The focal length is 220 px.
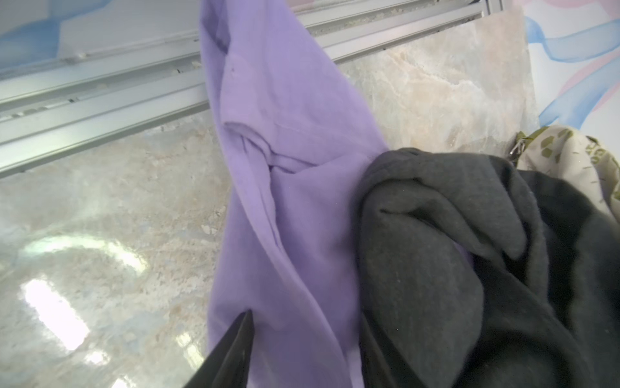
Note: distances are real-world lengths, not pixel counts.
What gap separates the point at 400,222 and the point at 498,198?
2.45 inches

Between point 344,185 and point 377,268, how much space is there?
0.132ft

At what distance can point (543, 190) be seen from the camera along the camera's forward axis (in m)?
0.151

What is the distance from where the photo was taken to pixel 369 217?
3.56 inches

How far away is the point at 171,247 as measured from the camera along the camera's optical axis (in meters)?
0.111

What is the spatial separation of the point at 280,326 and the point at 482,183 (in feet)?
0.378

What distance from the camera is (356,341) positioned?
0.301 ft

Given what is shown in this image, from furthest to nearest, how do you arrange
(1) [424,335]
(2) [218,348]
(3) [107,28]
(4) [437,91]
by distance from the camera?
(4) [437,91], (3) [107,28], (1) [424,335], (2) [218,348]

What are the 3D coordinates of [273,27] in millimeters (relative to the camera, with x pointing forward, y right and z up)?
(101, -15, 75)

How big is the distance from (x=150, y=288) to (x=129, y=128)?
0.074 metres

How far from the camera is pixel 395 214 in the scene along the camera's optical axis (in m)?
0.092

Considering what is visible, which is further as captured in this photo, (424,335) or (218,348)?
(424,335)

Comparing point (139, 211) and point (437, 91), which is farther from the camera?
point (437, 91)

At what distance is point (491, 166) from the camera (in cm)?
11.8

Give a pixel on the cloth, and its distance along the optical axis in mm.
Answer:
(285, 168), 111 mm

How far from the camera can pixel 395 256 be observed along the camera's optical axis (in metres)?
0.091

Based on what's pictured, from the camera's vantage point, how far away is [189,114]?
4.47 inches

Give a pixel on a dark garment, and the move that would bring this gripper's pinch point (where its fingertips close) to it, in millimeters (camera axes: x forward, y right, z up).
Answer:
(436, 251), offset (3, 60, 29)

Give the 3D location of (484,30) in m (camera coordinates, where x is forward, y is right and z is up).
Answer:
(0.216, 0.179, 0.157)
